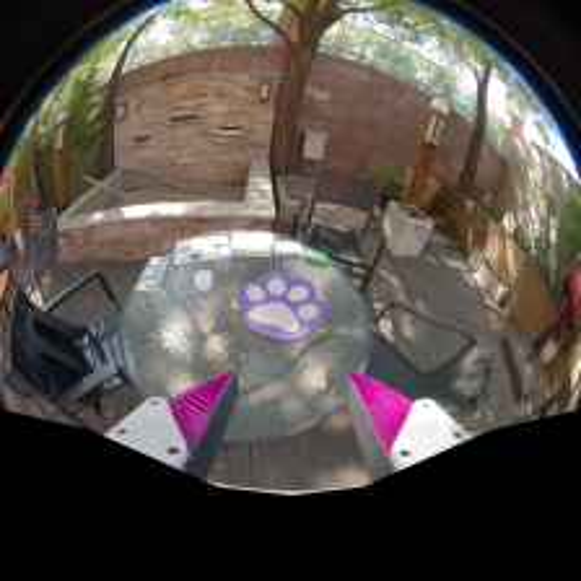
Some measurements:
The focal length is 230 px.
Point to a brick wall, then give the depth in millimeters.
[195, 118], 2250mm
Which one is more distant from the lens: the surface at [133, 379] or the surface at [374, 146]?
The surface at [374, 146]
